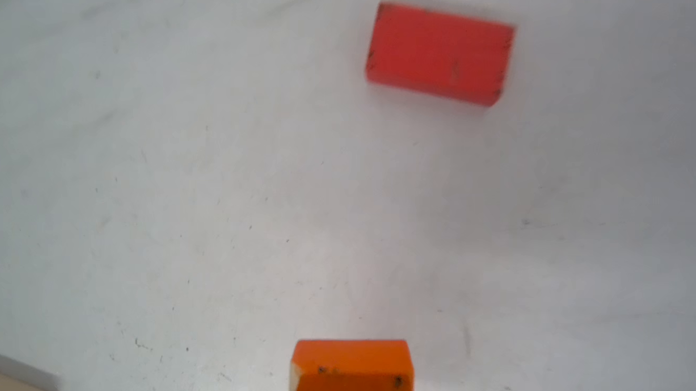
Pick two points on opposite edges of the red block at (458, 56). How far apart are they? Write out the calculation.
Real span: about 5.9 cm
Edges: (371, 39), (508, 67)
Span in the image = sqrt((508 - 371)^2 + (67 - 39)^2) = 140 px
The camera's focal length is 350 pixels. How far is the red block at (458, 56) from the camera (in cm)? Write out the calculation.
Depth = focal length * real span / span in the image = 350 * 5.9 / 140 = 14.8 cm
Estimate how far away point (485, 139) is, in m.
0.16
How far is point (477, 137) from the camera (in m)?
0.16
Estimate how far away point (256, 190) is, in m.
0.17
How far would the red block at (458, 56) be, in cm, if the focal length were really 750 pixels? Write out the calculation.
Depth = focal length * real span / span in the image = 750 * 5.9 / 140 = 31.6 cm
